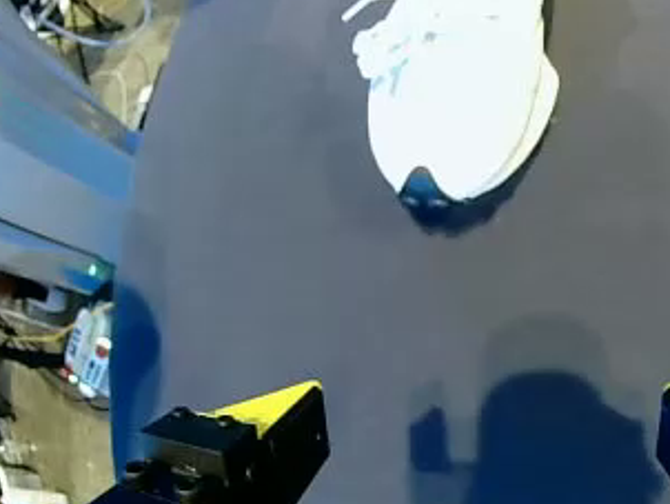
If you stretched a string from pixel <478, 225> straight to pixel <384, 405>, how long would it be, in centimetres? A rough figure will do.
~12 cm
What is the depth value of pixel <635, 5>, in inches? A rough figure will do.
~10 in
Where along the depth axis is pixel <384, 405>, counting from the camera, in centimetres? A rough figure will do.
~26 cm
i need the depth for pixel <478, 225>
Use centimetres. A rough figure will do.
~26 cm
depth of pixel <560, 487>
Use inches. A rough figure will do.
~8 in
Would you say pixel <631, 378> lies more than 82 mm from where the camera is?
Yes
